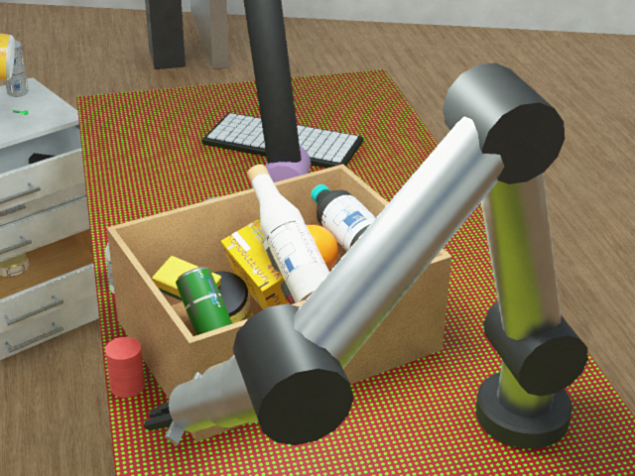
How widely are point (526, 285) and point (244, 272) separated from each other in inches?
17.21

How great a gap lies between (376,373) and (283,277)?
0.649ft

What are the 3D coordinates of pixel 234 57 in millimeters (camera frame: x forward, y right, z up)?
(4042, -330, 720)

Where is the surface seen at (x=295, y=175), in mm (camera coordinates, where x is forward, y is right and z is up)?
(1666, -37, 103)

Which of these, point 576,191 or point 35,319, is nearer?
point 35,319

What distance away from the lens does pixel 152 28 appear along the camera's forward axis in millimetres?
3834

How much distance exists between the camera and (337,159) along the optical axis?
6.480 feet

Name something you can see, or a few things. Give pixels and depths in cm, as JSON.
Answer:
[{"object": "keyboard", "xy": [311, 138], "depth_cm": 204.6}]

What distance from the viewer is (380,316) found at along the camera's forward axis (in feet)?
3.401

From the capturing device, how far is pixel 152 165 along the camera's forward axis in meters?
1.980

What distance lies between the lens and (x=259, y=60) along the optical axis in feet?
5.178

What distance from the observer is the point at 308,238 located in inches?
55.33

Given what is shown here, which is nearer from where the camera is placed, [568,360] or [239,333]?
[239,333]

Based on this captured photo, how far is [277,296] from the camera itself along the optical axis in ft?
4.751

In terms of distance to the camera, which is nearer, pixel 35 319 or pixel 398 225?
pixel 398 225

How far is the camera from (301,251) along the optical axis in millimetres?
1386

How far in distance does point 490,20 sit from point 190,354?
3355mm

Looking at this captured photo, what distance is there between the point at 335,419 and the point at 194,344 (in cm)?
31.3
